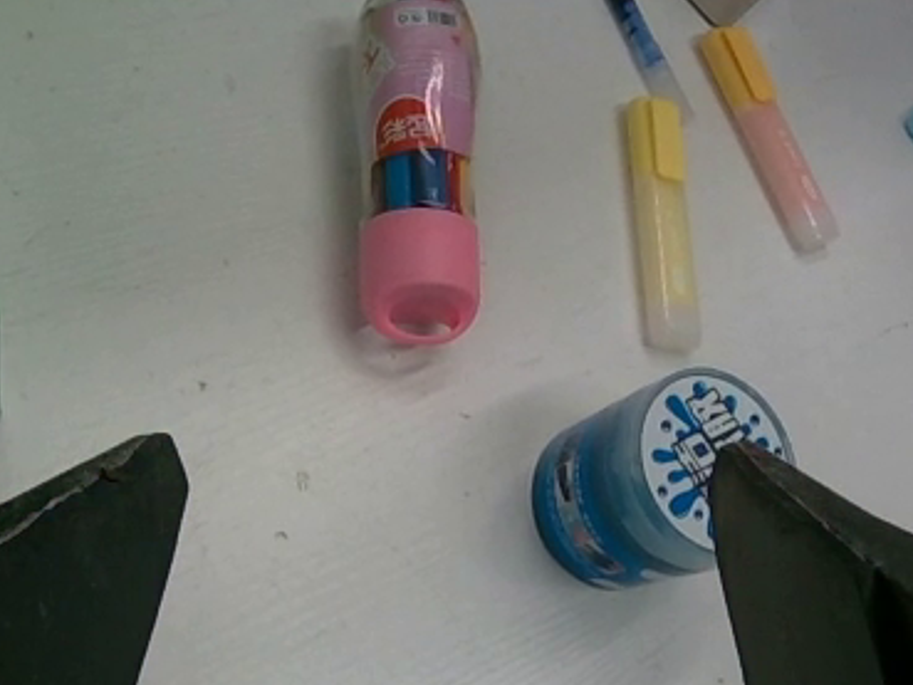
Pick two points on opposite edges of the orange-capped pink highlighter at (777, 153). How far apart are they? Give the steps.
Actual size ~ 11.6 cm
Opposite edges: (720, 30), (821, 248)
Size in pixels = sqrt((821 - 720)**2 + (248 - 30)**2) = 240 px
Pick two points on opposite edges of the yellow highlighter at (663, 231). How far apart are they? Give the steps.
Actual size ~ 11.5 cm
Opposite edges: (650, 97), (675, 350)
Size in pixels = sqrt((675 - 650)**2 + (350 - 97)**2) = 254 px
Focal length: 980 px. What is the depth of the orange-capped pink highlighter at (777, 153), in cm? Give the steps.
Depth = focal length * actual size / size in pixels = 980 * 11.6 / 240 = 47.4 cm
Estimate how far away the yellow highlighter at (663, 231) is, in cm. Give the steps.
Depth = focal length * actual size / size in pixels = 980 * 11.5 / 254 = 44.4 cm
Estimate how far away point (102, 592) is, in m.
0.12
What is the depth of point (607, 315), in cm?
40.1
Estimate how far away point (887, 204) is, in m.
0.50
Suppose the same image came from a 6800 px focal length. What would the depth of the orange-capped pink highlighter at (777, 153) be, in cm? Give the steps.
Depth = focal length * actual size / size in pixels = 6800 * 11.6 / 240 = 328.7 cm
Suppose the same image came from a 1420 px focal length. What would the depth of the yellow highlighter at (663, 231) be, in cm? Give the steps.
Depth = focal length * actual size / size in pixels = 1420 * 11.5 / 254 = 64.3 cm
